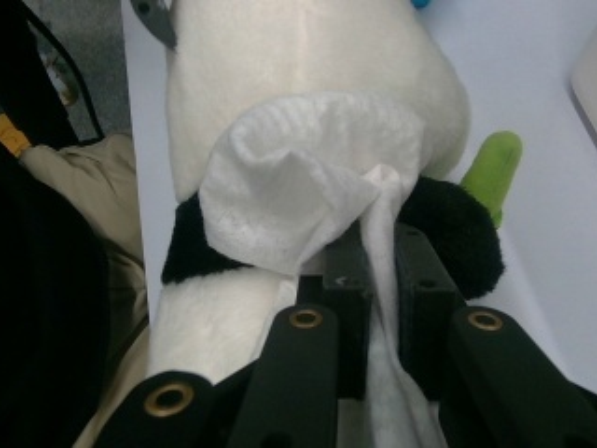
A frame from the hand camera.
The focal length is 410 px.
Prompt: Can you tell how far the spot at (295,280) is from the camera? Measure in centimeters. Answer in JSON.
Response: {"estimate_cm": 10.1}

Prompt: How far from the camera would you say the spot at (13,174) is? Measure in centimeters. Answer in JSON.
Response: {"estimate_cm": 36.3}

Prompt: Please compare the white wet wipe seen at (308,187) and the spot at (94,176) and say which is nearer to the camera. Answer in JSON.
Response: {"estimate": "white wet wipe seen at (308,187)"}

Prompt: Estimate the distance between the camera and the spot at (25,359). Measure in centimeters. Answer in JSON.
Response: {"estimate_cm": 28.9}

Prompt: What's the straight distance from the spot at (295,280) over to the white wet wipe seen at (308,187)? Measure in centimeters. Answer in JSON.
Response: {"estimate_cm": 2.4}

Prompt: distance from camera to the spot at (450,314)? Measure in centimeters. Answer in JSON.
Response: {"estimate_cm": 7.3}

